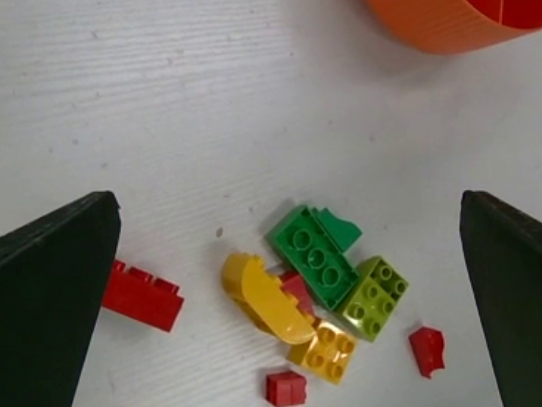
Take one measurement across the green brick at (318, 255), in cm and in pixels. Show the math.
Real span: about 4.5 cm
Opposite edges: (299, 273), (351, 225)
Apparent span = sqrt((351 - 299)^2 + (273 - 225)^2) = 71 px
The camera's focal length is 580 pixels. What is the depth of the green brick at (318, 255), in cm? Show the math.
Depth = focal length * real span / apparent span = 580 * 4.5 / 71 = 36.8 cm
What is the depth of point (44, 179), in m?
0.30
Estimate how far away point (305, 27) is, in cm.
39.2
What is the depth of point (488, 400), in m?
0.44
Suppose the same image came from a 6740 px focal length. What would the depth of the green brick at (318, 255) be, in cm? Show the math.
Depth = focal length * real span / apparent span = 6740 * 4.5 / 71 = 427.2 cm
